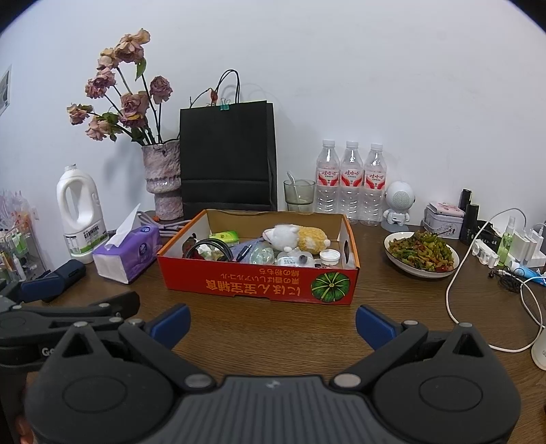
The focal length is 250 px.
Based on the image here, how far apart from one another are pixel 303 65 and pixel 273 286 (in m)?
0.578

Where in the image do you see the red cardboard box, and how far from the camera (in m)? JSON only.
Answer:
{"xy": [259, 283], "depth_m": 0.391}

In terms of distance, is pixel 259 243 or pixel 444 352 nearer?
pixel 444 352

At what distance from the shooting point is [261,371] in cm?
28.8

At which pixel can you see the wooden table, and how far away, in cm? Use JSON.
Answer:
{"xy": [273, 328], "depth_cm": 35.3}

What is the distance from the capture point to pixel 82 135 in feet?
2.588

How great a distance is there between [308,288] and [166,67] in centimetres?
78.7

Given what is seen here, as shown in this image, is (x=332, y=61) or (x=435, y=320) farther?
(x=332, y=61)

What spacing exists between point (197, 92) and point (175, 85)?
0.090 metres

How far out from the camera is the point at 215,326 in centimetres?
35.7

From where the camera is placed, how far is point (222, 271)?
1.274ft

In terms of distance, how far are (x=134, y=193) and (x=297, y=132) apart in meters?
0.641

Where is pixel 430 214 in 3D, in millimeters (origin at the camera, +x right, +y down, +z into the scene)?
(446, -87, 620)

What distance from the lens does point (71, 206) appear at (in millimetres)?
474

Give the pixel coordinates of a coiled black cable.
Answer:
(215,244)

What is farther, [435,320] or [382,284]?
[382,284]

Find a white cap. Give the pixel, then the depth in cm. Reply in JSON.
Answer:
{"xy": [329, 255], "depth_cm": 49.7}

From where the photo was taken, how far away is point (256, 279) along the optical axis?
1.270ft

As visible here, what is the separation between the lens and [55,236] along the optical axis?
1063 millimetres

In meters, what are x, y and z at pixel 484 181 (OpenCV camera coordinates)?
(0.650, -0.200, 0.565)

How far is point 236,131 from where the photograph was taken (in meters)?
0.583
